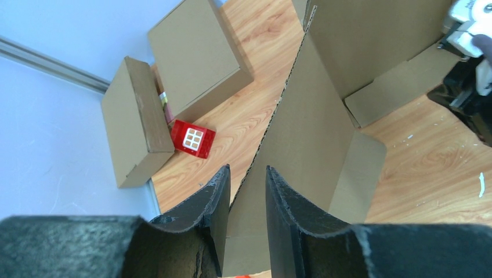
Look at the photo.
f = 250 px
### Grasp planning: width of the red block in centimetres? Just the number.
6.3

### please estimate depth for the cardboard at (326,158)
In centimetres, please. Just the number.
35.9

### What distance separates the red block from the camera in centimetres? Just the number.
54.8

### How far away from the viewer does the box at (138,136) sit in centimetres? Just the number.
52.8

